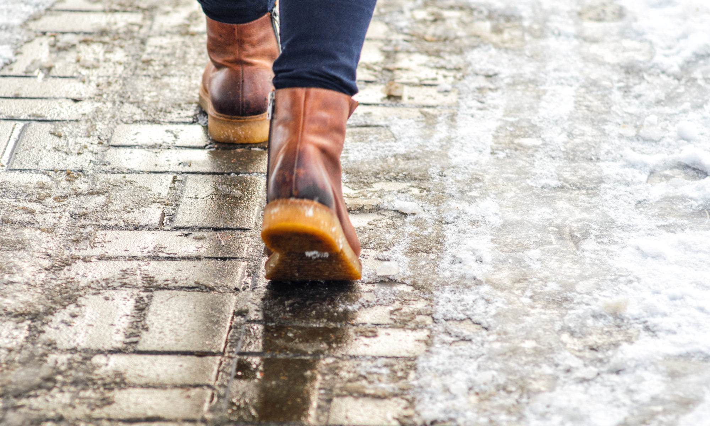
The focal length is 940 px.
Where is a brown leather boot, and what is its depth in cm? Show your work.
Position in the image: (308, 188)
Edge pixels: (305, 88), (311, 279)
Size in the image = sqrt((311 - 305)^2 + (279 - 88)^2) = 191 px
Physical size: about 21.0 cm
Distance = focal length * physical size / size in the image = 940 * 21.0 / 191 = 103.4 cm
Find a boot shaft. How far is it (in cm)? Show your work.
Position in the image: (306, 144)
Edge pixels: (301, 196), (313, 88)
Size in the image = sqrt((313 - 301)^2 + (196 - 88)^2) = 109 px
Physical size: about 12.0 cm
Distance = focal length * physical size / size in the image = 940 * 12.0 / 109 = 103.5 cm
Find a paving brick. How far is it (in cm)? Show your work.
Position in the image: (335, 340)
Edge pixels: (244, 339), (426, 342)
Size in the image = sqrt((426 - 244)^2 + (342 - 339)^2) = 182 px
Physical size: about 20.0 cm
Distance = focal length * physical size / size in the image = 940 * 20.0 / 182 = 103.3 cm
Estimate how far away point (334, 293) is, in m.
1.096
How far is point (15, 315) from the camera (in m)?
1.052
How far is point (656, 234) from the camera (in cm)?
120.1
